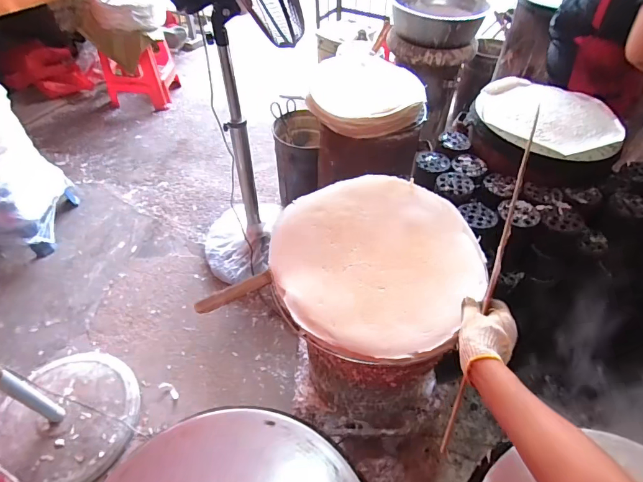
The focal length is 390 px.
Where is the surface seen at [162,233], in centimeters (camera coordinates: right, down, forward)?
(-75.5, -3.4, 186.1)

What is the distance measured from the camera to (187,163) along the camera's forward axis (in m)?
2.27

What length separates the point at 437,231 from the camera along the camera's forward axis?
0.73 metres

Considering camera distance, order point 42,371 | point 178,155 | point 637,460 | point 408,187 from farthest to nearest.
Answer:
point 178,155 > point 42,371 > point 408,187 > point 637,460

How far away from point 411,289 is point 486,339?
0.17 meters

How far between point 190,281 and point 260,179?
2.479 feet

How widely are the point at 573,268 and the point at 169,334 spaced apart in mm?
1377

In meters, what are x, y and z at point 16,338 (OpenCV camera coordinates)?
(-1.160, 0.370, 1.502)

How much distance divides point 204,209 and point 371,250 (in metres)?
1.48

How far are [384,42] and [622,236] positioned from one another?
181.4cm

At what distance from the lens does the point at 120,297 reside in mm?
1620

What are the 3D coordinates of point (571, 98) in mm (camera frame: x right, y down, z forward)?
(800, -457, 1220)

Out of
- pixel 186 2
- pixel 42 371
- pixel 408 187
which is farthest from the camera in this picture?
pixel 42 371

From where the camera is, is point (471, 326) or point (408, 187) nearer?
point (471, 326)

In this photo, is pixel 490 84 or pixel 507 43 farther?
pixel 507 43

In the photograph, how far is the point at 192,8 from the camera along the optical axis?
3.494 ft

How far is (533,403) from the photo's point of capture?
1.355 feet

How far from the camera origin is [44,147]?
92.02 inches

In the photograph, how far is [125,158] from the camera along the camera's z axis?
2255 mm

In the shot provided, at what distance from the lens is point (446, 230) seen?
2.408 feet

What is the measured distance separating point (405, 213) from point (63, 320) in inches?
57.91

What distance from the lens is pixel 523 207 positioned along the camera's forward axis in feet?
3.21

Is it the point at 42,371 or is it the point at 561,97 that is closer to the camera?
the point at 561,97
